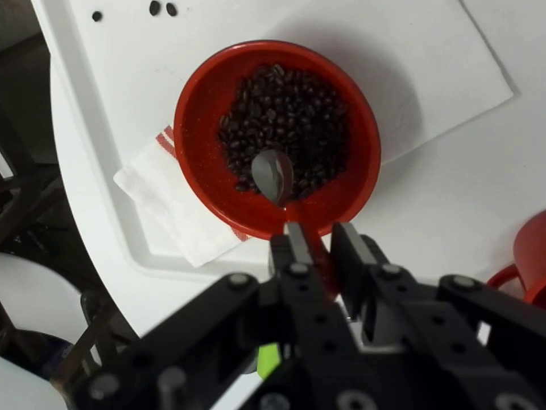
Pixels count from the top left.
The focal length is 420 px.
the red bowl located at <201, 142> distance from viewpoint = 0.355 m
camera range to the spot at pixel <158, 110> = 0.397 m
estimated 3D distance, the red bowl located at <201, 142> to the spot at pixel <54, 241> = 1.651 m
